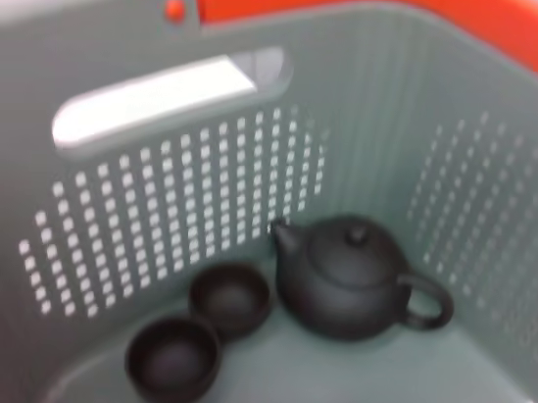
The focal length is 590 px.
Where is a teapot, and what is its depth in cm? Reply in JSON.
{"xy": [347, 281], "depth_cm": 33.5}
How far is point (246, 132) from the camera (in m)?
0.310
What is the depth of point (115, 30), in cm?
23.2
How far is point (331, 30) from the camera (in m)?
0.293
